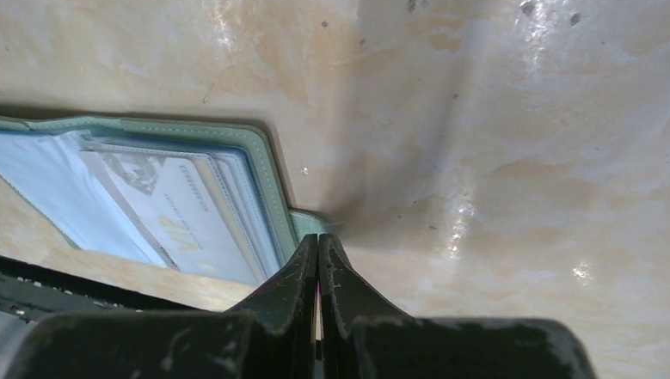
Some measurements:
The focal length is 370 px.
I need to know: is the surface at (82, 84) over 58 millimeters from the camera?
yes
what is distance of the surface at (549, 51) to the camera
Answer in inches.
The surface at (549, 51) has a depth from the camera of 3.4 inches.
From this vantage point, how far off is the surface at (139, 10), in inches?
The surface at (139, 10) appears at a camera distance of 4.1 inches.
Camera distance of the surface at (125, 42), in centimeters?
The surface at (125, 42) appears at a camera distance of 11.4 centimeters.
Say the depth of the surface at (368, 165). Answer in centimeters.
Seen from the camera, the surface at (368, 165) lies at a depth of 12.6 centimeters.
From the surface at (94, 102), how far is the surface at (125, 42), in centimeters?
The 3D distance between the surface at (94, 102) and the surface at (125, 42) comes to 3.7 centimeters.
